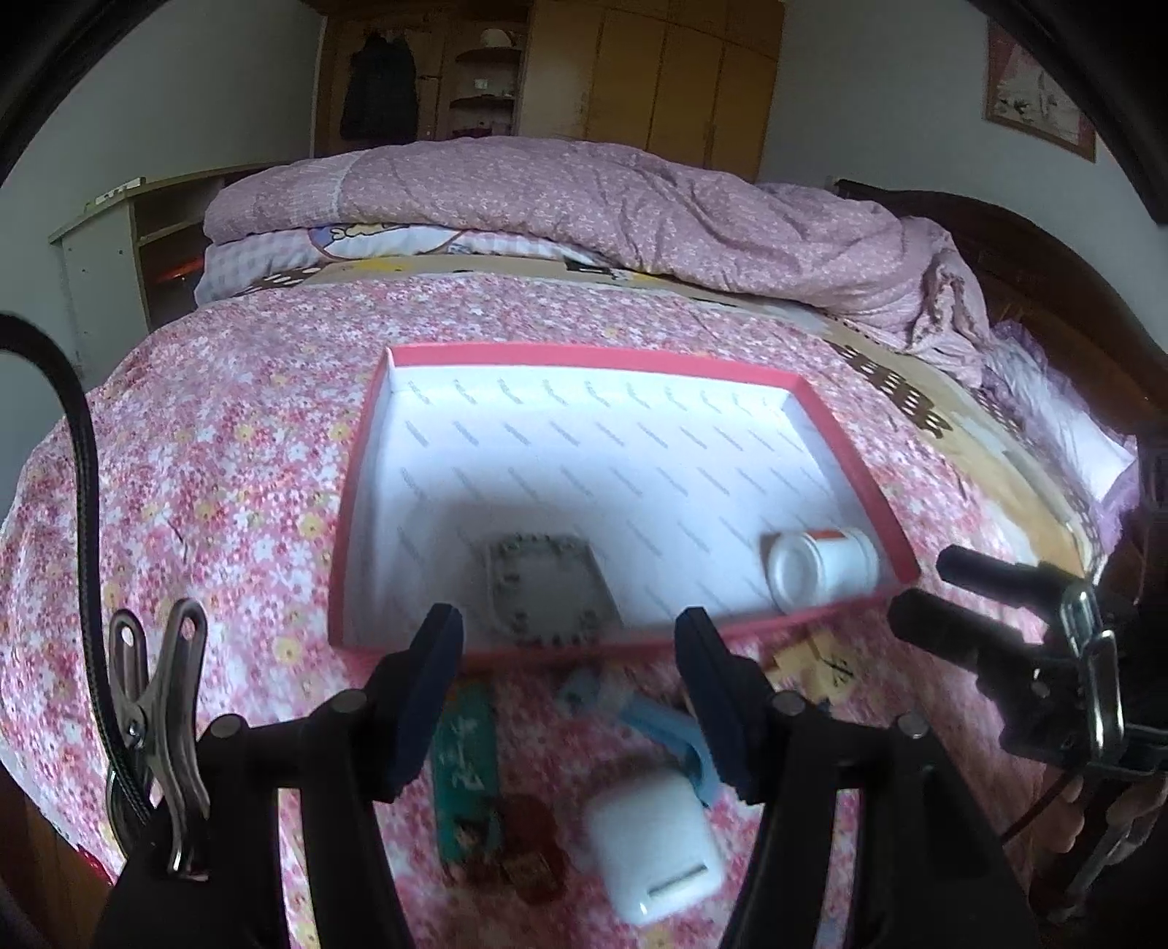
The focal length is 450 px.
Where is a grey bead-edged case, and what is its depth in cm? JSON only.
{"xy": [544, 596], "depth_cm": 16.3}
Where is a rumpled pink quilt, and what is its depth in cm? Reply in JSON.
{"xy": [585, 198], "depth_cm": 61.1}
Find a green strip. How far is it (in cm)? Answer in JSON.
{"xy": [464, 767], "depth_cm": 12.9}
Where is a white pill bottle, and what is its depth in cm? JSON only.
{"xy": [818, 566], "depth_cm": 17.0}
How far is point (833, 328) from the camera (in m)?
0.69
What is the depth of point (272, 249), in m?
0.55
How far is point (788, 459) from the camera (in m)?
0.27
